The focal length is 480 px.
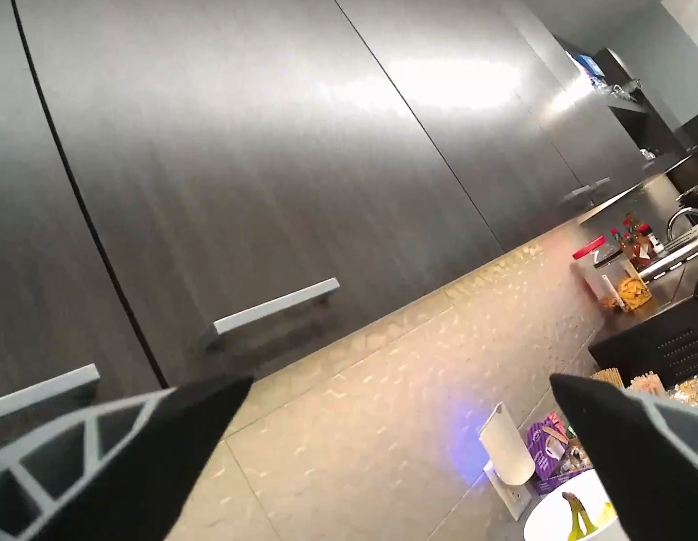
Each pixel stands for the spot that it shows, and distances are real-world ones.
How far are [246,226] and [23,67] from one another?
203 mm

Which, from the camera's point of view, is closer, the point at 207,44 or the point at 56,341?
the point at 56,341

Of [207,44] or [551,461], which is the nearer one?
[207,44]

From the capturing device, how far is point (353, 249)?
16.98 inches

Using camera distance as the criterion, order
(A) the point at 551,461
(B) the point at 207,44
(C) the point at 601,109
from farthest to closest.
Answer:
(C) the point at 601,109 → (A) the point at 551,461 → (B) the point at 207,44

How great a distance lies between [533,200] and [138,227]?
619 mm

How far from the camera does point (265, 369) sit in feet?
1.074

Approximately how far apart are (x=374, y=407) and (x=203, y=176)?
0.528 metres

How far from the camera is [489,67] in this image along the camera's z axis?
0.975 metres

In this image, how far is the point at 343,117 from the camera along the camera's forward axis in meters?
0.528

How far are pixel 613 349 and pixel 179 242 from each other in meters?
1.220

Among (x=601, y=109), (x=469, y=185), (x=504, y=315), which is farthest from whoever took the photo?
(x=601, y=109)

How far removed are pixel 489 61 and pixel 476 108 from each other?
0.909 feet

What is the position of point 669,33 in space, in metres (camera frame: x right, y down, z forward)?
(3.439, -2.584, 4.389)

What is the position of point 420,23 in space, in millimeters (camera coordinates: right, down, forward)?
(131, -469, 852)

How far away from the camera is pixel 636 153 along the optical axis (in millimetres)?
1577

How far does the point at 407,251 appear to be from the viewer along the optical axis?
0.479 m

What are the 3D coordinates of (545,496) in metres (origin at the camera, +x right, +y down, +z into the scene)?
(0.396, 0.465, 0.898)

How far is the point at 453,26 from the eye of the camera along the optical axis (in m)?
0.968

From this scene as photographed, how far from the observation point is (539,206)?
746 mm

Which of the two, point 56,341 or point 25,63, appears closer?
point 56,341

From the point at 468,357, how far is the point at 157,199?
79.5cm

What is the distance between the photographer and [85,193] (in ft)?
1.020
